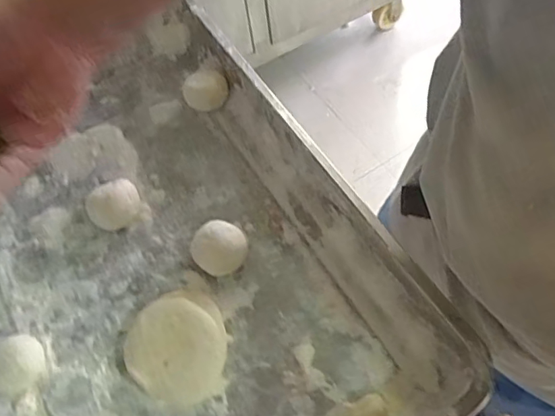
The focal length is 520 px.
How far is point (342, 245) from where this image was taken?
0.518 m

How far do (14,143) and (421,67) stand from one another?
5.185ft

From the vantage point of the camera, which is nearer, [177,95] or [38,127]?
[38,127]

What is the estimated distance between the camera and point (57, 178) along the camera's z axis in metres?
0.587

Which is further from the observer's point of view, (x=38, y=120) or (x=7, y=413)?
(x=7, y=413)

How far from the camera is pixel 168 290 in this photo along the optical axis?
1.683 ft

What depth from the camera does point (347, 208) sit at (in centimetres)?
47.9

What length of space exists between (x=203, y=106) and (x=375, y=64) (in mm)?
1319

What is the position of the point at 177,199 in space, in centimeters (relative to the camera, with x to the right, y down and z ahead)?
(-10.5, -0.9, 56.3)

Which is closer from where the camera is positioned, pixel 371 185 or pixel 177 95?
pixel 177 95

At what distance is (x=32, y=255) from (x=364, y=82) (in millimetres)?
1410

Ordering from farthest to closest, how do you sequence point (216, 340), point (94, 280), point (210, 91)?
1. point (210, 91)
2. point (94, 280)
3. point (216, 340)

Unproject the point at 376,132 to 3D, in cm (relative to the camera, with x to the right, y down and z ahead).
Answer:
(32.0, -24.0, 165.3)

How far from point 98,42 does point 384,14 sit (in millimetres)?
1595

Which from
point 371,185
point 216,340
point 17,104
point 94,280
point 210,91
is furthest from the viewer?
point 371,185

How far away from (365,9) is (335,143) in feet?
1.451

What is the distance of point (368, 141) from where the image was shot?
1.642 m

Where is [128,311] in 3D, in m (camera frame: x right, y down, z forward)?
(-0.142, 0.100, 0.505)

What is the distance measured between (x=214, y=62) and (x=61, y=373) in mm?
376

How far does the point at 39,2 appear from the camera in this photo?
345 millimetres

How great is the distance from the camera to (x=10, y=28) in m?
0.336

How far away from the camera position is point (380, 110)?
1.700 metres

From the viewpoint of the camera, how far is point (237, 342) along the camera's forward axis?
47.3 cm
